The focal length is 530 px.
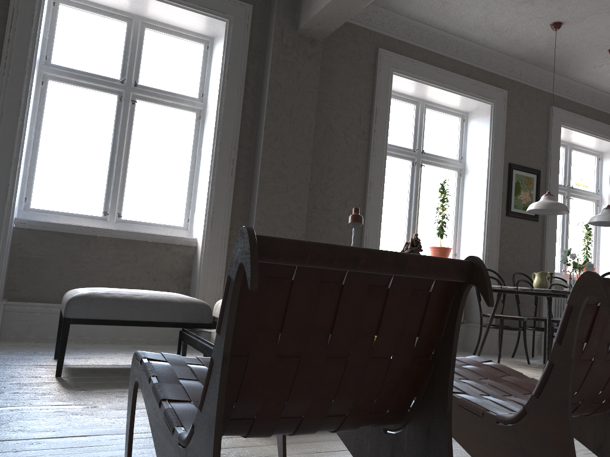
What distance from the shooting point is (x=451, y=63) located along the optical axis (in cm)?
570

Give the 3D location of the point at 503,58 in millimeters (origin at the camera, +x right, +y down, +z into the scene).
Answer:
(1966, -1914, 5918)

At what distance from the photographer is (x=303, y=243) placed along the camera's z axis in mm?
895

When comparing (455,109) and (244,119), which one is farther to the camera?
(455,109)

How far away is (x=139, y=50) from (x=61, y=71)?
66cm

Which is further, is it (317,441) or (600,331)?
(317,441)

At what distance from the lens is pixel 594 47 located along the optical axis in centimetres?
553

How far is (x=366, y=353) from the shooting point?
106cm

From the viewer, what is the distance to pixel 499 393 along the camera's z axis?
175 centimetres

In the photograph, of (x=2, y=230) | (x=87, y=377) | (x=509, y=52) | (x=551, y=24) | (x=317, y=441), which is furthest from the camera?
(x=509, y=52)

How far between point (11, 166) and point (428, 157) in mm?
4067

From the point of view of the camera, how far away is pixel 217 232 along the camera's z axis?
4371 millimetres

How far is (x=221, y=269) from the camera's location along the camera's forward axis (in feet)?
14.3

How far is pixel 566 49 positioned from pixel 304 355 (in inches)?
225

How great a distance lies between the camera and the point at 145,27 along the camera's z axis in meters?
4.59

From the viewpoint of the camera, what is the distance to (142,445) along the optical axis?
73.8 inches

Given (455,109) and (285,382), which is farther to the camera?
(455,109)

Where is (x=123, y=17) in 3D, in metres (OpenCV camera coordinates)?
(-1.75, -1.80, 4.50)

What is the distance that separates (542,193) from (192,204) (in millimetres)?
4092

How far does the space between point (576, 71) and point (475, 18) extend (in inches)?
69.2

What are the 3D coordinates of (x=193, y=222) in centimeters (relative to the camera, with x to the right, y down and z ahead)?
(-119, -5, 468)

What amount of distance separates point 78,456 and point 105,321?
1321mm

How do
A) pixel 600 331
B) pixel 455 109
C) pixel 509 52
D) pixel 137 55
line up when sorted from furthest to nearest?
pixel 455 109, pixel 509 52, pixel 137 55, pixel 600 331
